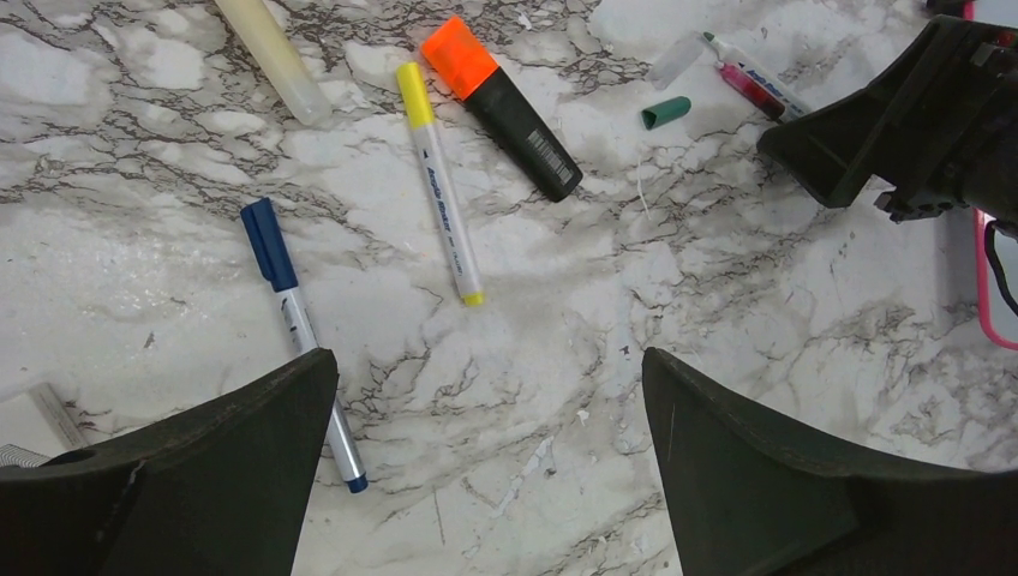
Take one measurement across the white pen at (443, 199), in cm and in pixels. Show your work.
True span ≈ 12.2 cm
Endpoints: (405, 64), (474, 305)
Span in the image = √((474 - 405)² + (305 - 64)²) = 251 px
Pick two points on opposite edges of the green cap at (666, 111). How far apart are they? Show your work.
True span ≈ 3.3 cm
Endpoints: (642, 121), (691, 103)
Span in the image = √((691 - 642)² + (121 - 103)²) = 52 px
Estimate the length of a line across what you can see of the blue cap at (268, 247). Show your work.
True span ≈ 3.9 cm
Endpoints: (253, 203), (283, 289)
Span in the image = √((283 - 253)² + (289 - 203)²) = 91 px
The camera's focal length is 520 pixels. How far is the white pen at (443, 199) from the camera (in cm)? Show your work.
Distance = focal length · true span / span in the image = 520 · 12.2 / 251 = 25.3 cm
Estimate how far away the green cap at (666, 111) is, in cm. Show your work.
Distance = focal length · true span / span in the image = 520 · 3.3 / 52 = 33.0 cm
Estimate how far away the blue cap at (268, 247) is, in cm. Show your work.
Distance = focal length · true span / span in the image = 520 · 3.9 / 91 = 22.3 cm
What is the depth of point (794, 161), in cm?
32.8
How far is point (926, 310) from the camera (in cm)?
43.6
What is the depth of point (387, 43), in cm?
25.4
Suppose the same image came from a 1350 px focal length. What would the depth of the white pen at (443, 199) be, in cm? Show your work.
Distance = focal length · true span / span in the image = 1350 · 12.2 / 251 = 65.6 cm
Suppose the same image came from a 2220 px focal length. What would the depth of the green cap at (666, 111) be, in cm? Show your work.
Distance = focal length · true span / span in the image = 2220 · 3.3 / 52 = 140.9 cm
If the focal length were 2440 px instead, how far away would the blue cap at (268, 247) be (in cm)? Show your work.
Distance = focal length · true span / span in the image = 2440 · 3.9 / 91 = 104.6 cm
